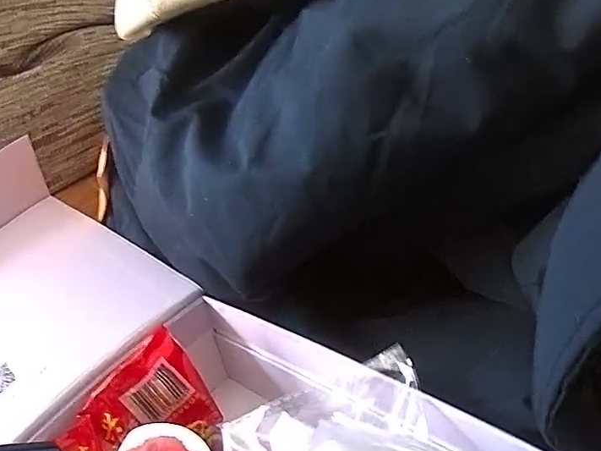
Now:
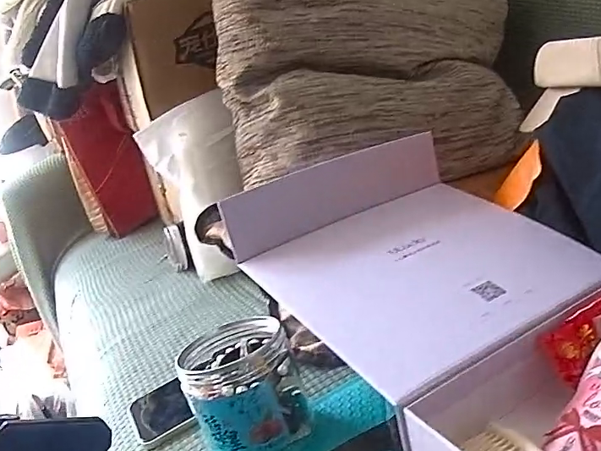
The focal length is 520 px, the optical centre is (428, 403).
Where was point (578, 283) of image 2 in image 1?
[117, 336]
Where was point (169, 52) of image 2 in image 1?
out of view
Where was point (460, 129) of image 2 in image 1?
[71, 118]
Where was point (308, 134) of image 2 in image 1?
out of view
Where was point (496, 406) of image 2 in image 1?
out of view
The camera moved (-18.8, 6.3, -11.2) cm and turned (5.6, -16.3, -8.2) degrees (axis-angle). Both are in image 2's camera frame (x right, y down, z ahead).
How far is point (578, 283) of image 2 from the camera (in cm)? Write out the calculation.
Same point in image 1: (117, 336)
Lens distortion: too large to triangulate
Depth ≈ 36.0 cm
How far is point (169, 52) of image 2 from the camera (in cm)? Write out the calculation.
Same point in image 1: out of view, so can't triangulate
Depth ≈ 44.3 cm
